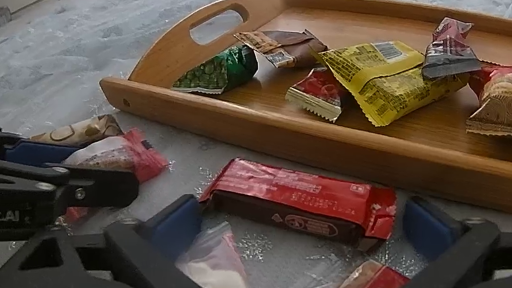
Input: If a depth image from this camera shows near things brighter, would the small red packet at (347, 212) appear darker than the yellow packet at (381, 75)?
Options: yes | no
Output: no
Input: Consider two claims. First: the small red packet at (347, 212) is farther from the lens than the yellow packet at (381, 75). Second: the yellow packet at (381, 75) is farther from the lens than the small red packet at (347, 212). Which one is wrong, the first claim or the second claim?
Options: the second claim | the first claim
Output: the first claim
Input: For the yellow packet at (381, 75) to come late in a sideways sweep across the picture, which side should the sweep start on, right or left?
Options: right | left
Output: left
Input: Scanning upward from the bottom edge of the image, which of the small red packet at (347, 212) or the yellow packet at (381, 75) do you hit last?
Options: the yellow packet | the small red packet
Output: the yellow packet
